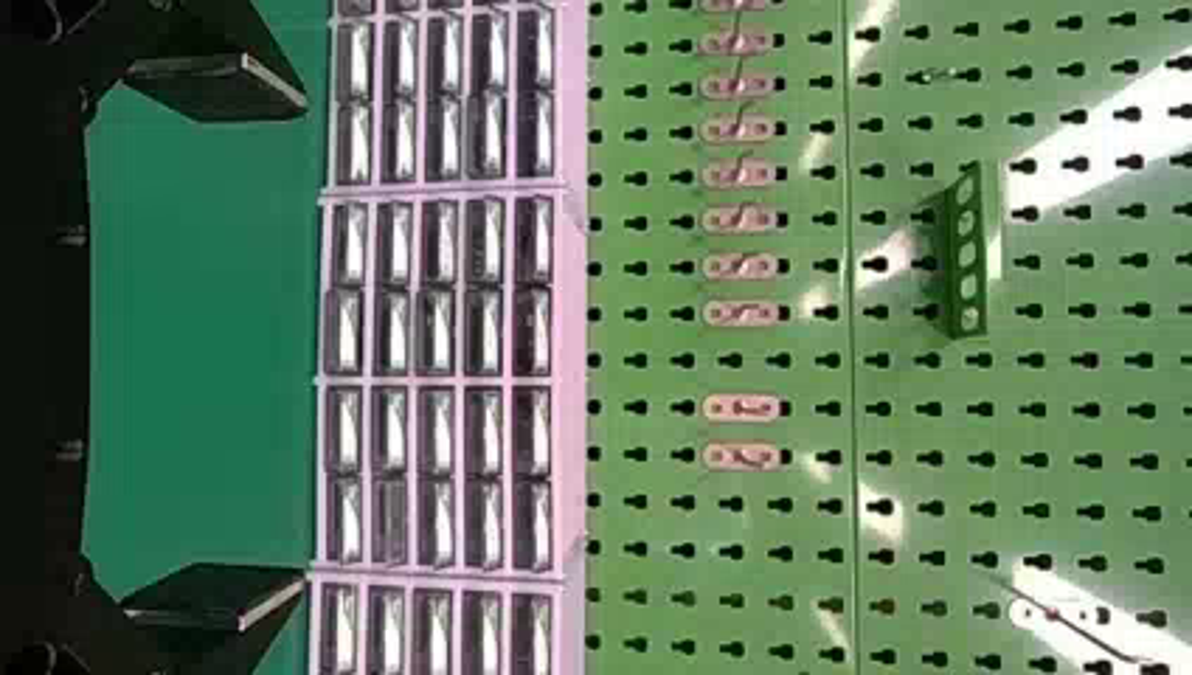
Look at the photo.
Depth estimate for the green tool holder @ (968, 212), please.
58.2 cm
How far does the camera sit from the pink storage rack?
51.3 cm
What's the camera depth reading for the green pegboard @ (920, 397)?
61.5 cm
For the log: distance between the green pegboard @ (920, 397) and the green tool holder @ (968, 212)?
18.8 cm
